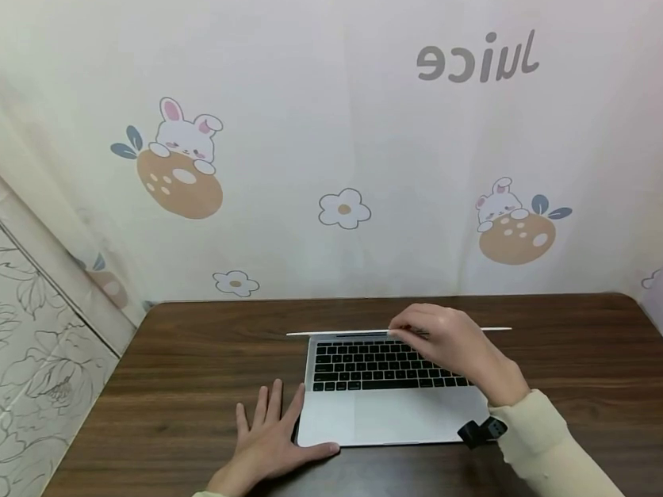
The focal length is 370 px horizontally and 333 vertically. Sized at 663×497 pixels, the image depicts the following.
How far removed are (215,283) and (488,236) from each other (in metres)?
0.535

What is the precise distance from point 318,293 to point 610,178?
0.555 meters

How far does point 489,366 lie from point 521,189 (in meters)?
0.339

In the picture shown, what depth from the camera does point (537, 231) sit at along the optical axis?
0.616 m

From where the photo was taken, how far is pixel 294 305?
0.786 metres

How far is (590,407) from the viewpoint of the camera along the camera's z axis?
0.528m

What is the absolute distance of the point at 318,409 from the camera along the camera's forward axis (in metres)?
0.573

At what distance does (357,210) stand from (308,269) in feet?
0.574

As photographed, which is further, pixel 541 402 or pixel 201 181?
pixel 201 181

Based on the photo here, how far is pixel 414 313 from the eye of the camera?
0.446 m

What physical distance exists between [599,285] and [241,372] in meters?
0.717

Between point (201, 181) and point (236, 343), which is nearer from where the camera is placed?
point (201, 181)

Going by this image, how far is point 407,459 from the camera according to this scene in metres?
0.502

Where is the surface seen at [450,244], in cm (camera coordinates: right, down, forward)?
(21.6, -0.7, 65.1)

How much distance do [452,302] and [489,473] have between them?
1.114 feet

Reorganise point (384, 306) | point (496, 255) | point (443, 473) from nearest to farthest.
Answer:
1. point (443, 473)
2. point (496, 255)
3. point (384, 306)

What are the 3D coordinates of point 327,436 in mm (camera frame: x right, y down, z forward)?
(-6, 307, 536)

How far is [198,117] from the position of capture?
19.92 inches

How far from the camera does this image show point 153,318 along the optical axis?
782 mm

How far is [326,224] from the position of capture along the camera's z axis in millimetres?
640

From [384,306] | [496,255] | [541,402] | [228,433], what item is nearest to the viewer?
[541,402]

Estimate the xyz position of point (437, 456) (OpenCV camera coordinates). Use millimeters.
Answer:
(150, 329, 500)

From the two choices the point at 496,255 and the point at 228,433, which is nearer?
the point at 228,433
